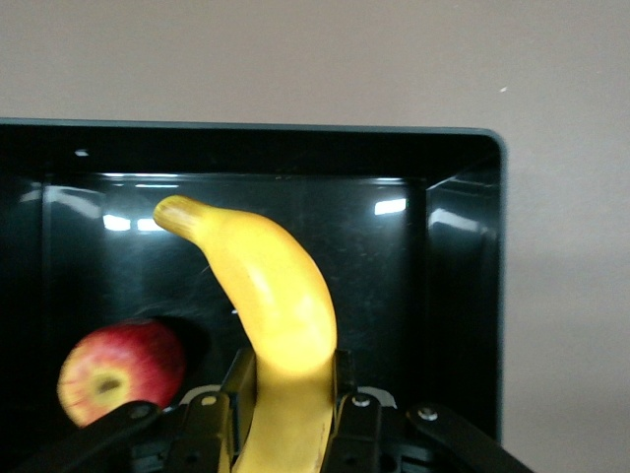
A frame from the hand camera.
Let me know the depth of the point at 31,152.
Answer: 241 millimetres, roughly.
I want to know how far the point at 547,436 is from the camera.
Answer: 308 millimetres.
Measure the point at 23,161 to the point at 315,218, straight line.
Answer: The distance is about 208 millimetres.
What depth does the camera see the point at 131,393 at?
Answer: About 227 millimetres.
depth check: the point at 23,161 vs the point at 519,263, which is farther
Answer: The point at 519,263 is the more distant one.
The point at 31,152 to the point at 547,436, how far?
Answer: Close to 433 millimetres.
